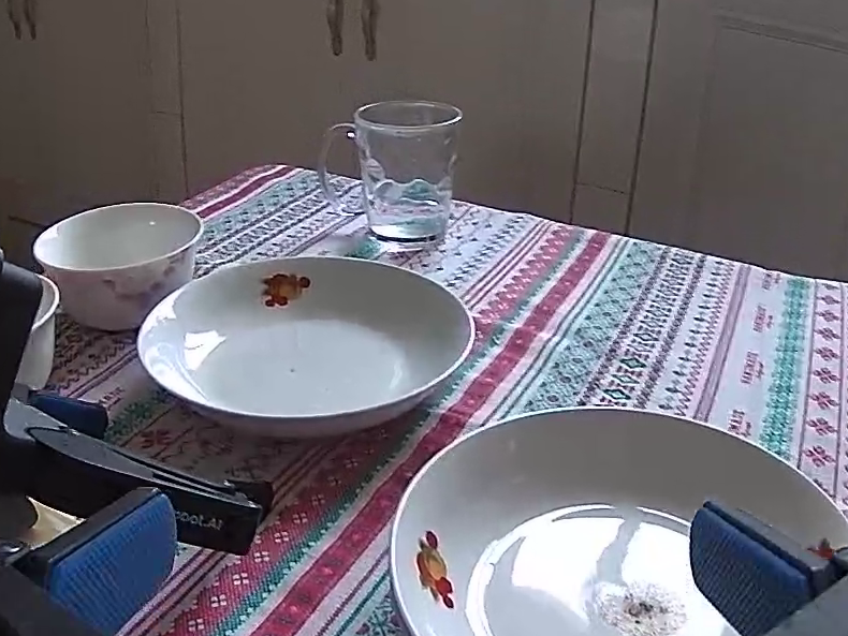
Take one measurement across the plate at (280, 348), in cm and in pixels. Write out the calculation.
True span ≈ 17.9 cm
Opposite edges: (139, 347), (469, 347)
Span in the image = 469 − 139 = 330 px
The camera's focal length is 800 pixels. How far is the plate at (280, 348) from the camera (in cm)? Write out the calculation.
Depth = focal length × true span ÷ span in the image = 800 × 17.9 ÷ 330 = 43.4 cm
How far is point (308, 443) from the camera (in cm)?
39.6
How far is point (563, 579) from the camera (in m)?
0.308
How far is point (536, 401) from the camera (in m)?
0.436
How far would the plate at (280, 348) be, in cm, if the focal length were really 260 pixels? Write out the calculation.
Depth = focal length × true span ÷ span in the image = 260 × 17.9 ÷ 330 = 14.1 cm
